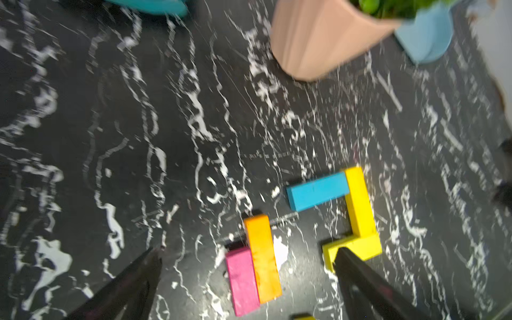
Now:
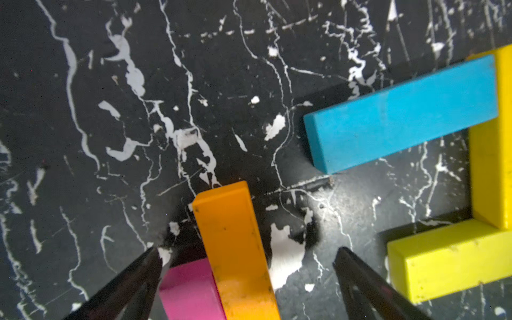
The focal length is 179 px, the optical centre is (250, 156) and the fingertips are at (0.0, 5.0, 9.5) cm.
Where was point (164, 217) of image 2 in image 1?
[227, 231]
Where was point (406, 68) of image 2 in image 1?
[320, 172]
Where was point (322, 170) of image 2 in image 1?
[294, 210]
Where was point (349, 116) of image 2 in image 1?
[302, 189]
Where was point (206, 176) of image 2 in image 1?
[247, 212]
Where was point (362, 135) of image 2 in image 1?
[307, 196]
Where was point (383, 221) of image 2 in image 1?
[319, 236]
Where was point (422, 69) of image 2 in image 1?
[326, 173]
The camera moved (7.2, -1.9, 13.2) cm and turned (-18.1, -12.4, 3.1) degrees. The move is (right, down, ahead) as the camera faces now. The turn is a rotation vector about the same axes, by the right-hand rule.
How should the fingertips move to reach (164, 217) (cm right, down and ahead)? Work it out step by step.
Same point in image 1: (227, 231)
Lens distortion: small
With the camera's turn undone = (227, 231) rotated by (18.1, 12.4, -3.1) degrees = (269, 170)
Shift in x = 269 − 164 = 105 px
Pixels from centre = 269 − 250 = 19 px
Depth = (focal length × move right − pixels from centre × move ahead) / shift = (179 × 7.2 − 19 × 13.2) / 105 = (1288.8 − 250.8) / 105 = 1038 / 105 = 9.9 cm
Right of the camera ≈ -4.8 cm
Down from the camera ≈ 3.1 cm
Offset = (right, down, depth) − fingertips = (-4.8, 3.1, 9.9) − (0.0, 5.0, 9.5) = (-4.8, -1.9, 0.4) cm
If I closed now, would that point be between the fingertips? maybe
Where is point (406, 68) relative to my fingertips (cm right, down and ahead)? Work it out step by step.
Same point in image 1: (320, 172)
Lens distortion: small, but non-square pixels can throw off triangulation
Estimated depth ≈ 9.6 cm
Right of the camera ≈ 8.4 cm
Down from the camera ≈ -4.5 cm
Offset = (right, down, depth) − fingertips = (8.4, -4.5, 9.6) − (0.0, 5.0, 9.5) = (8.4, -9.5, 0.1) cm
If I closed now, would that point be between the fingertips? no
